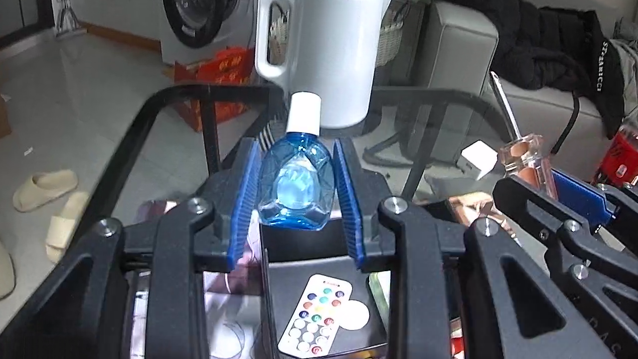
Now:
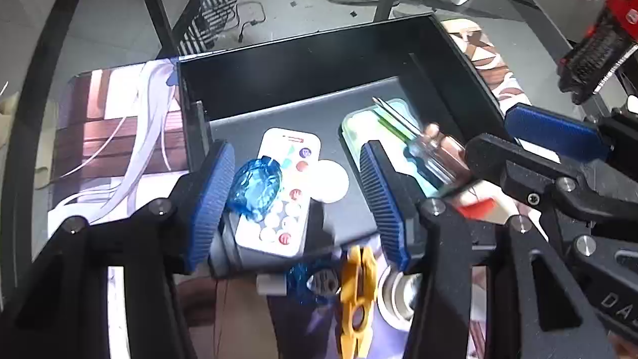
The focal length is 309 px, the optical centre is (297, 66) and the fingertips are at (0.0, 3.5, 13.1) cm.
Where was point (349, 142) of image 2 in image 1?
[373, 289]
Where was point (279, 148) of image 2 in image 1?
[319, 289]
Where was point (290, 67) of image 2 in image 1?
[340, 232]
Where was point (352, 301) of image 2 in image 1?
out of view
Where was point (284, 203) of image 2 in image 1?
[319, 326]
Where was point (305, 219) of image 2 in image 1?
[333, 338]
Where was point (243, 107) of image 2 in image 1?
[296, 257]
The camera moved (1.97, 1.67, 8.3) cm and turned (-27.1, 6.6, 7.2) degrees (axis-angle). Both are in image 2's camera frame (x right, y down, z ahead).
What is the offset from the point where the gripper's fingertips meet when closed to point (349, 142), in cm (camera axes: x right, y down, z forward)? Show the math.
Same point in image 1: (373, 289)
Lens distortion: too large to triangulate
Estimated depth ≈ 20.6 cm
Right of the camera ≈ 3.6 cm
Down from the camera ≈ 5.2 cm
Offset = (right, down, depth) − fingertips = (3.6, 5.2, 20.6) − (0.0, 3.5, 13.1) = (3.6, 1.7, 7.5) cm
Is that point where the fingertips would close? no
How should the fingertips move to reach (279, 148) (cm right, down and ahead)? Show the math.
Same point in image 1: (319, 289)
Lens distortion: too large to triangulate
Estimated depth ≈ 20.1 cm
Right of the camera ≈ -1.2 cm
Down from the camera ≈ 5.5 cm
Offset = (right, down, depth) − fingertips = (-1.2, 5.5, 20.1) − (0.0, 3.5, 13.1) = (-1.2, 2.0, 7.0) cm
Is that point where the fingertips would close? no
